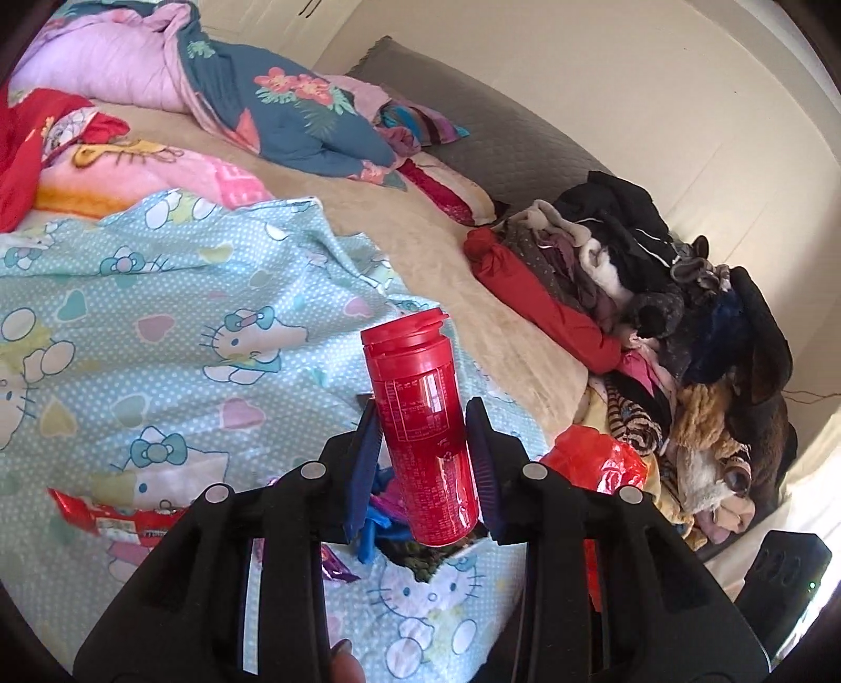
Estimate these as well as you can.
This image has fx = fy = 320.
**Any idea how far the red plastic bottle at <407, 352> is from the Hello Kitty sheet at <179, 342> in cm? Digits only.**
22.3

**Find the depth of the Hello Kitty sheet. (Unit: cm) Digits only.**
21.1

**Does the red plastic bottle measure wider than 1cm across? Write 1 for yes and 0 for no.**
1

